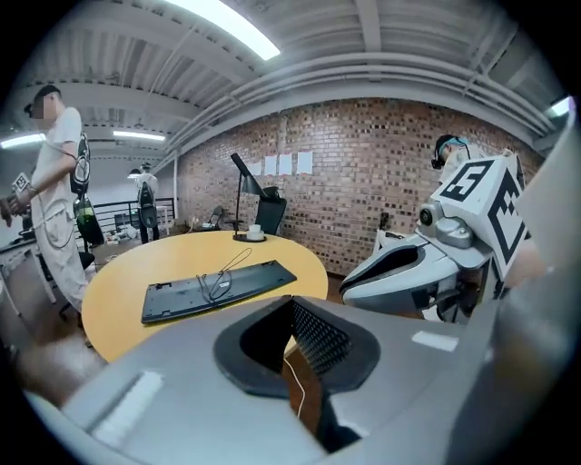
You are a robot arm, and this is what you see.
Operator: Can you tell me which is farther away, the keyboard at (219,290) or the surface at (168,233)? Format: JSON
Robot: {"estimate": "surface at (168,233)"}
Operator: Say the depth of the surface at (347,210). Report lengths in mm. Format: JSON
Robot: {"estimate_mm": 1600}
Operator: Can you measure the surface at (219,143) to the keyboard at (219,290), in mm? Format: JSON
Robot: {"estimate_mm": 3252}
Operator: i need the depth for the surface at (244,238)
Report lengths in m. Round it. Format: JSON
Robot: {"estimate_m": 0.81}
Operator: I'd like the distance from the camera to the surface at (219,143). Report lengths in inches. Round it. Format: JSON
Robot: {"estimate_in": 97}
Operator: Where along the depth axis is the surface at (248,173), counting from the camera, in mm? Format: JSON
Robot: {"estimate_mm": 759}
